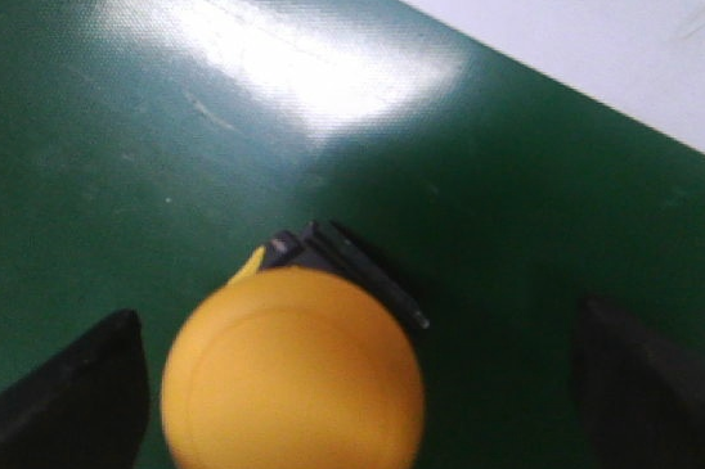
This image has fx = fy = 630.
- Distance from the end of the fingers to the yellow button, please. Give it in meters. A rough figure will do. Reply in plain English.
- approx 0.03 m
